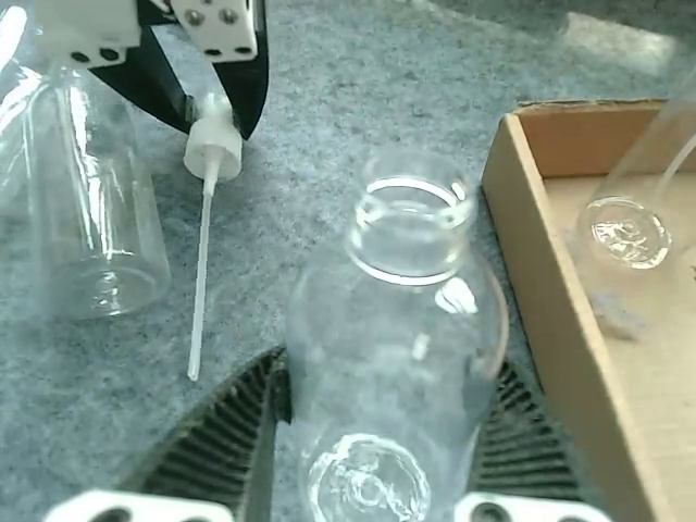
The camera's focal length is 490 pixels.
Operator: What's the camera depth reading for point column 94, row 95?
Robot: around 20.4 cm
Operator: Camera distance of point column 493, row 175?
Robot: around 20.3 cm
Operator: I need to know which of point column 224, row 193 and point column 251, row 344 is farther from the camera.
Robot: point column 224, row 193
Operator: Point column 94, row 95 to point column 642, row 426, how far?
Robot: around 24.6 cm
Operator: Estimate the camera's range to point column 138, row 89.
Robot: around 18.4 cm
